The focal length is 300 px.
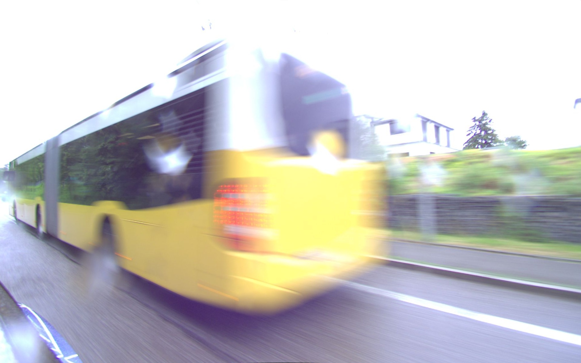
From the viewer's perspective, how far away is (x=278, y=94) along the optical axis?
2.13 m

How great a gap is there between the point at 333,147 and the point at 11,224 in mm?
17218

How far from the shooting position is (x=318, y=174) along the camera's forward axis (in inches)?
79.2

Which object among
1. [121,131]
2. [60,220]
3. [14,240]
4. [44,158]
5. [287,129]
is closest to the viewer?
[287,129]

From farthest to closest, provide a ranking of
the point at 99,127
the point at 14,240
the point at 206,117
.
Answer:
1. the point at 14,240
2. the point at 99,127
3. the point at 206,117

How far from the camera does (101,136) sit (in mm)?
5323

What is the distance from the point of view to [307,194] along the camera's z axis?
209 centimetres

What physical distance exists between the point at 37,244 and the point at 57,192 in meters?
2.14

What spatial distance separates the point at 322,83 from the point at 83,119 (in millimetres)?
5534

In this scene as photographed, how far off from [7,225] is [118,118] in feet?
41.1

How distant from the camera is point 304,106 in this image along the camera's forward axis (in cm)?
203

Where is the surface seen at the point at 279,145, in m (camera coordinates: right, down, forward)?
(-0.04, -0.23, 2.08)

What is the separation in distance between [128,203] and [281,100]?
2947mm

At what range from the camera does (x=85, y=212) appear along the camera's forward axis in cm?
550

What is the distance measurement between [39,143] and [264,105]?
952 cm

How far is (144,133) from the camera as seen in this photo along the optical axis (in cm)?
581

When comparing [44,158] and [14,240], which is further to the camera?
[14,240]

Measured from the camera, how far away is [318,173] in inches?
81.2

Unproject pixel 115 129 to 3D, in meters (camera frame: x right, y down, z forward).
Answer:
(-2.55, -0.75, 4.52)

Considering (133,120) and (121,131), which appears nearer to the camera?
(133,120)

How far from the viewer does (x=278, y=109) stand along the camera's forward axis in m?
2.33

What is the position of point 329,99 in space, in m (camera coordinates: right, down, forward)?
(0.27, -0.49, 1.88)

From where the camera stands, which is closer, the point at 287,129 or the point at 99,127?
the point at 287,129
